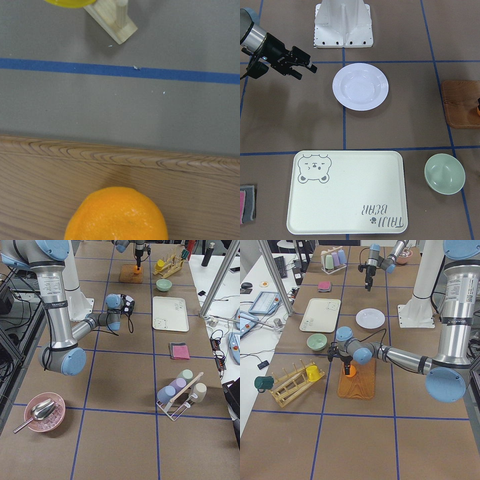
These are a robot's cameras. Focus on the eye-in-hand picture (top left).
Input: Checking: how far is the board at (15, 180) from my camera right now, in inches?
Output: 8.0 in
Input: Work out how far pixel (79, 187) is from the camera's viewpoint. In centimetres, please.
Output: 20.5 cm
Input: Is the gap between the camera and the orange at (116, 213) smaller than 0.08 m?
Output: no
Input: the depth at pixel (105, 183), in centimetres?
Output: 20.6 cm
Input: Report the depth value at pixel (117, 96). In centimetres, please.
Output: 22.0 cm
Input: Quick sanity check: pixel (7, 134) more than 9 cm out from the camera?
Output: yes
